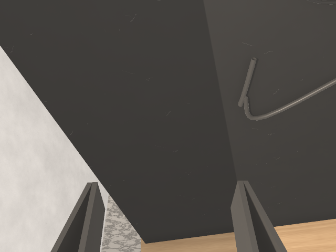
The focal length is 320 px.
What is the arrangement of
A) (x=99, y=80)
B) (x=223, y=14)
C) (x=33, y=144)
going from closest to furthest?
(x=223, y=14) < (x=99, y=80) < (x=33, y=144)

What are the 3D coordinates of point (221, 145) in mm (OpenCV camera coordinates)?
(89, 32, 526)

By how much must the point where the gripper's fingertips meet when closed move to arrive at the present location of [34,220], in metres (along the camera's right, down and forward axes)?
(-0.245, 0.150, 0.475)

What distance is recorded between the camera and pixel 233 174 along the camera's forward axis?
23.07 inches

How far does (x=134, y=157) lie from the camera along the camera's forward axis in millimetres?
546

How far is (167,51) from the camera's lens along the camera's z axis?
0.396 meters

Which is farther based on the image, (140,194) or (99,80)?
(140,194)

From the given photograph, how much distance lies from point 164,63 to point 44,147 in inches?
15.02

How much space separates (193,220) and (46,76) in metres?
0.455

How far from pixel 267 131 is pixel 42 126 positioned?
0.454 m

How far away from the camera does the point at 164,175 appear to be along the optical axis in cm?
58.4

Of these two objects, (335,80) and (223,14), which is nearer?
(223,14)

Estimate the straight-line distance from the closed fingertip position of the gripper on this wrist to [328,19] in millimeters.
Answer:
349

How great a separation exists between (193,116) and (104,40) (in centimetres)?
17.3

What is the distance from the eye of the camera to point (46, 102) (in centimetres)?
45.3

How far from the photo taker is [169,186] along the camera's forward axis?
2.004ft

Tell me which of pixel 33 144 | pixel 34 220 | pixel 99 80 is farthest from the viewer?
pixel 33 144

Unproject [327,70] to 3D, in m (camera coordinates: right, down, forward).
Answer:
(0.211, -0.073, 0.421)

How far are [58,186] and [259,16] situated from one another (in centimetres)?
53.5

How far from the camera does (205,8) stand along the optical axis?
0.356m

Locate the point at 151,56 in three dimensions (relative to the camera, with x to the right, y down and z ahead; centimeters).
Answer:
(-2.1, -8.7, 40.1)

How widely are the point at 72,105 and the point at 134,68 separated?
4.47 inches

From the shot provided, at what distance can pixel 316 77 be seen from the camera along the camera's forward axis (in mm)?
429

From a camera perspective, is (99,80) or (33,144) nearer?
(99,80)

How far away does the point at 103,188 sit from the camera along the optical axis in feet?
3.007

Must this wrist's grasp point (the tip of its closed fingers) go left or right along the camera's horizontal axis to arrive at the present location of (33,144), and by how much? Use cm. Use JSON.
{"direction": "left", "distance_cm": 26.5}

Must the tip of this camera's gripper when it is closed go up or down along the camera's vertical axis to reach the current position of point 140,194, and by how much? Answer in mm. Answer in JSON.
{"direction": "down", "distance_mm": 110}
